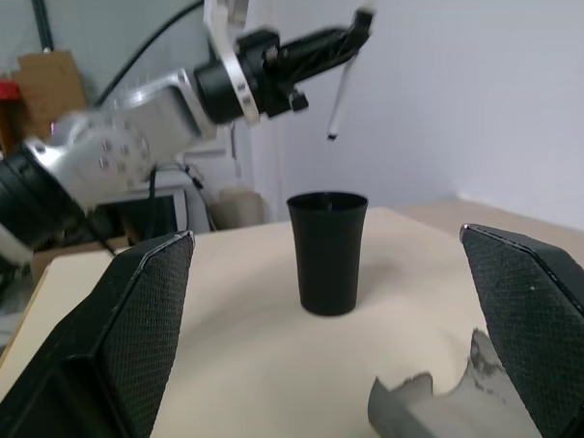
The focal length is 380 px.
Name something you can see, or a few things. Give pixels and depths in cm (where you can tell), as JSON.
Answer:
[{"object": "cup", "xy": [326, 249], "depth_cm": 35.8}, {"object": "marker", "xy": [343, 92]}]

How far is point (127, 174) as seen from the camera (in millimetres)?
258

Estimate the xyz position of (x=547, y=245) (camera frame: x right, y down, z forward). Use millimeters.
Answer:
(52, 5, 78)

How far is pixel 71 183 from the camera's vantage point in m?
0.237

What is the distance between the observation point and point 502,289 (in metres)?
0.083

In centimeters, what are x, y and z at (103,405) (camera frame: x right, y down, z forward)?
(-3.0, 3.0, 6.0)

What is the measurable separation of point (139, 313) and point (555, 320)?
0.074 meters

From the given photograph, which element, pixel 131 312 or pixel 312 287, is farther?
pixel 312 287

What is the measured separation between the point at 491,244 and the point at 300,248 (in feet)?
0.936

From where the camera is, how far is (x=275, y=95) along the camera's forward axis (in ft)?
0.926

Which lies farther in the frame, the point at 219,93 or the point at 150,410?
the point at 219,93

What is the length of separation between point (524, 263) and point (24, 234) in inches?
10.32

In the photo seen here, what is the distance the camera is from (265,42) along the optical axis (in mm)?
274

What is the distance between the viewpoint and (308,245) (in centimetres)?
35.9

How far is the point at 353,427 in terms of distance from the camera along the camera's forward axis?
0.254 metres

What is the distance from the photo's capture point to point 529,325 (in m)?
0.074

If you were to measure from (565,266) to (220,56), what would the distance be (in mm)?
257

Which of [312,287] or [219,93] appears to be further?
[312,287]
